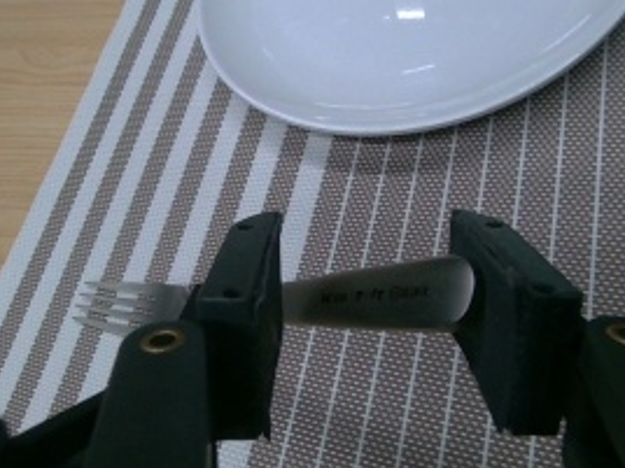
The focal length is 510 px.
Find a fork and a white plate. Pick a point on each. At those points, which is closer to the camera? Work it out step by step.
Fork: at (297, 301), depth ≈ 11.4 cm
White plate: at (411, 31), depth ≈ 22.1 cm
Depths: 11.4 < 22.1
Closer: fork
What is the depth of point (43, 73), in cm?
29.3
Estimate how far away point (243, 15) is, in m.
0.25
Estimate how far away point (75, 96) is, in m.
0.28
